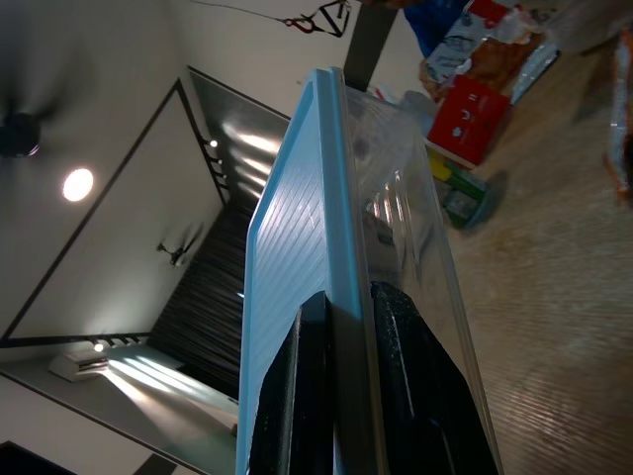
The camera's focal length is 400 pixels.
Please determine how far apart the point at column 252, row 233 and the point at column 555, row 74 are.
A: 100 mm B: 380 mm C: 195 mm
B
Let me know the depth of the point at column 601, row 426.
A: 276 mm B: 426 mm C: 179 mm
C
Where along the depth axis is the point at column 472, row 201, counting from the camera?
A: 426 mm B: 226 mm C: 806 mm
A
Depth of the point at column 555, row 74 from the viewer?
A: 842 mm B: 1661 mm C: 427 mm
C
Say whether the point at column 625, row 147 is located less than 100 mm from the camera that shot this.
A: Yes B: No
B
